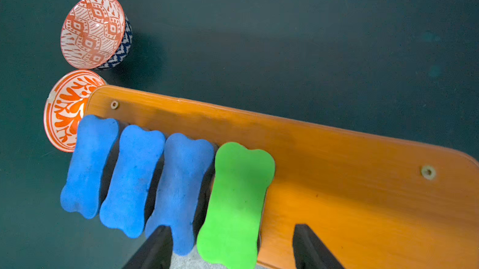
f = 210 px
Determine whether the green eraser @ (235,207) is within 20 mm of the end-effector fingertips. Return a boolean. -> false
